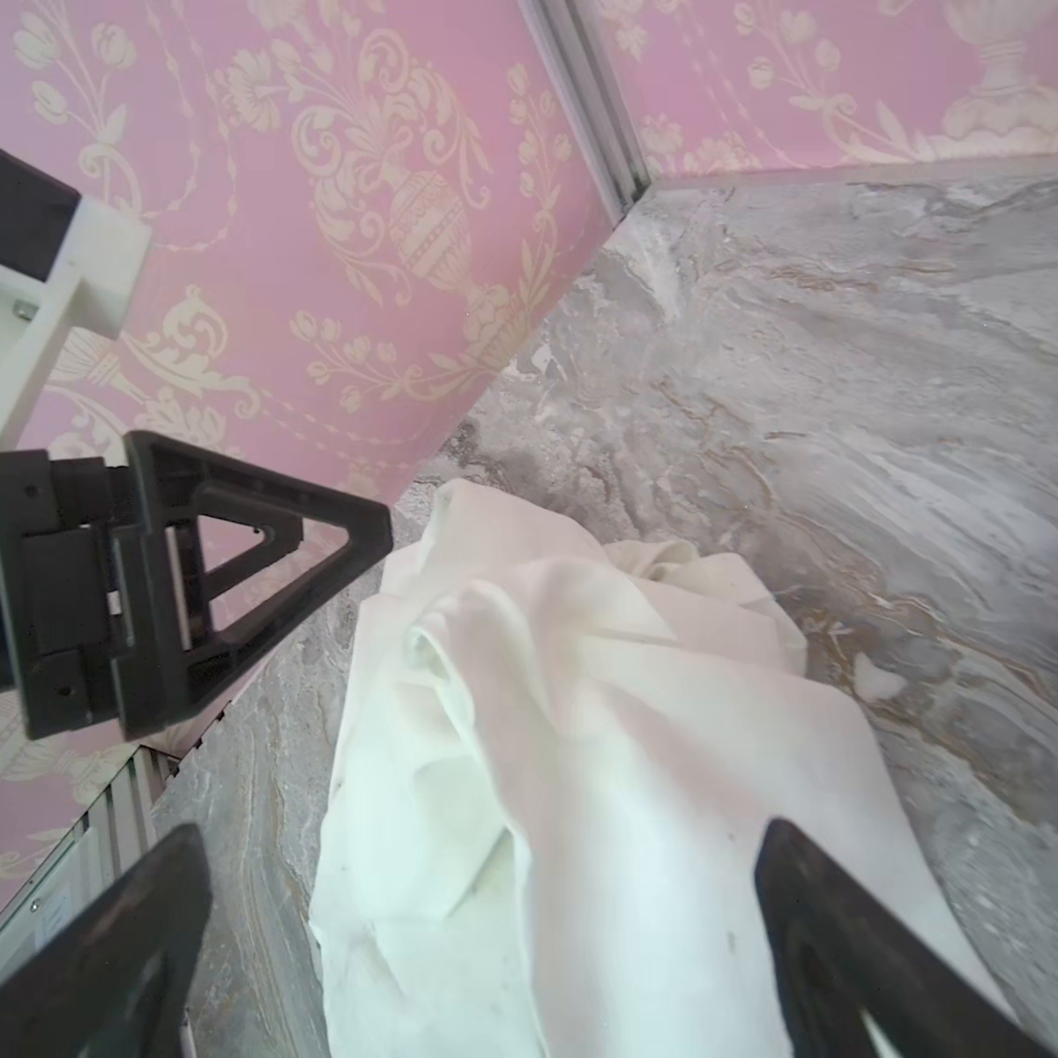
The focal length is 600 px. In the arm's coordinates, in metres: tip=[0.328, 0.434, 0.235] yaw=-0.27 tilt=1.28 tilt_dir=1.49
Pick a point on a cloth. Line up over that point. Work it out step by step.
Cloth: at (586, 718)
Going straight down, the gripper lands at: (724, 981)
Gap right in the picture ≈ -0.015 m
Gap up in the picture ≈ 0.066 m
Picture right, in the arm's axes = (cos(yaw), sin(yaw)) = (cos(-0.27), sin(-0.27)) = (0.964, -0.267)
Picture up, in the arm's axes = (-sin(yaw), cos(yaw)) = (0.267, 0.964)
Move = gap right × picture right + gap up × picture up = -0.015 × (0.964, -0.267) + 0.066 × (0.267, 0.964) = (0.003, 0.068) m
New position = tip + move = (0.328, 0.434) + (0.003, 0.068) = (0.331, 0.502) m
Length of the move = √(0.003² + 0.068²) = 0.068 m
Lined up before moving (within 0.02 m)? 0.068 ≥ 0.02, so no
